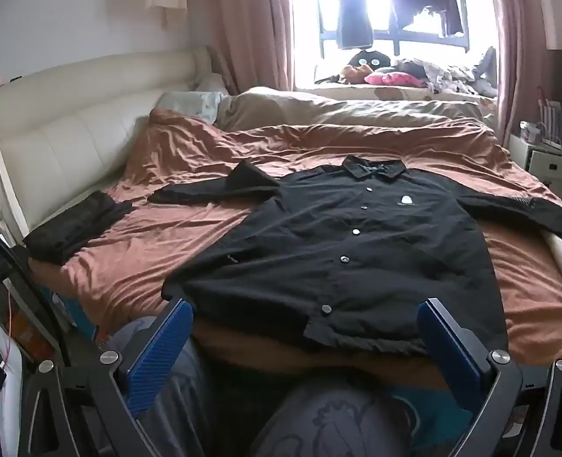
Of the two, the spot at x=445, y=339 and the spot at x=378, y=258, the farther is the spot at x=378, y=258.
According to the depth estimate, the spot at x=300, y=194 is 63 centimetres from the camera.
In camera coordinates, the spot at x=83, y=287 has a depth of 44 centimetres.
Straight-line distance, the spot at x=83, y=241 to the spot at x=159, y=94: 108 centimetres.
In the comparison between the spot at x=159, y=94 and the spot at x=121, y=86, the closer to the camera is the spot at x=121, y=86.
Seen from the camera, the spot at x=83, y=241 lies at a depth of 59 centimetres.
